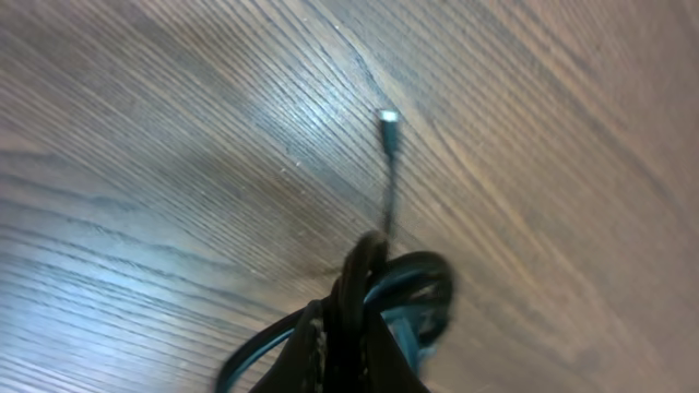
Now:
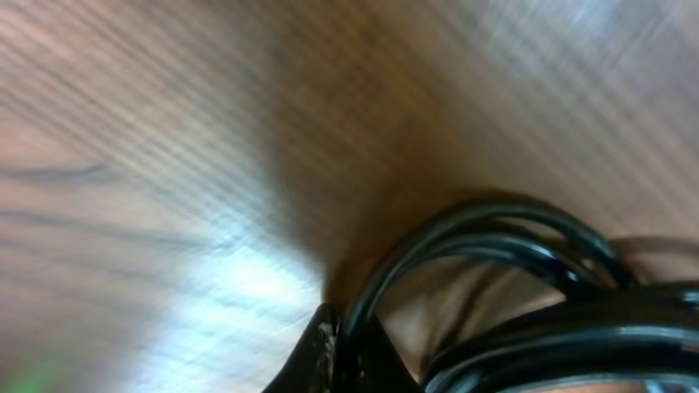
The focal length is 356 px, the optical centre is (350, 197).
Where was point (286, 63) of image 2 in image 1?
[81, 80]
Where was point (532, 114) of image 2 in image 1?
[180, 104]
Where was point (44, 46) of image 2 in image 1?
out of view
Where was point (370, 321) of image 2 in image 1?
on the gripper
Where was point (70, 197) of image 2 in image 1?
out of view
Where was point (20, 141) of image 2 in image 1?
out of view
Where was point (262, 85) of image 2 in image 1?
[70, 88]
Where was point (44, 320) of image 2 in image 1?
out of view
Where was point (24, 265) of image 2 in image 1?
out of view
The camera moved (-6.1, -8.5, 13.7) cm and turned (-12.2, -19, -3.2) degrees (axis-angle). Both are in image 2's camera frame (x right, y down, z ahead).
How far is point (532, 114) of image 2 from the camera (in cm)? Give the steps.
Same point in image 1: (180, 104)
Lens distortion: small
Corrected for the turn = (180, 104) rotated by (12.2, 19, 3.2) degrees = (309, 24)
Parallax in x = 309 - 532 = -223 px
Pixels from centre = 309 - 350 = -41 px
Depth = (focal length * move right - pixels from centre * move ahead) / parallax = (356 * (-6.1) - (-41) * 13.7) / (-223) = (-2171.6 - (-561.7)) / (-223) = -1609.9 / (-223) = 7.2 cm
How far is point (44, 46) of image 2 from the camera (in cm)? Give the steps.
Same point in image 1: out of view, so can't triangulate
Depth by eye: about 6.7 cm
